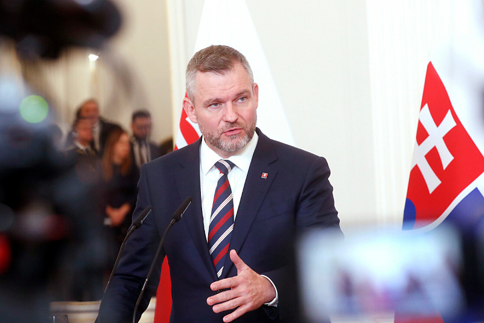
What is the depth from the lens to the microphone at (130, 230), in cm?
324.9
